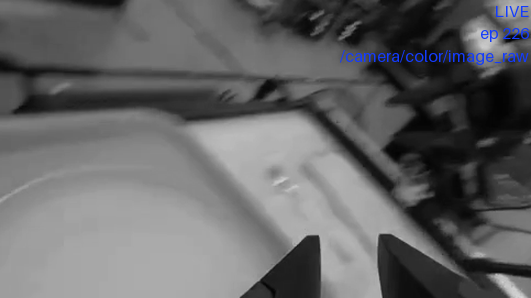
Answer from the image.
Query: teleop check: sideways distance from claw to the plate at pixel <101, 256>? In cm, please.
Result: Left by 18.7 centimetres.
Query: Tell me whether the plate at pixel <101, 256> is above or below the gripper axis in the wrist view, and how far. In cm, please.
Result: Down by 10.2 centimetres.
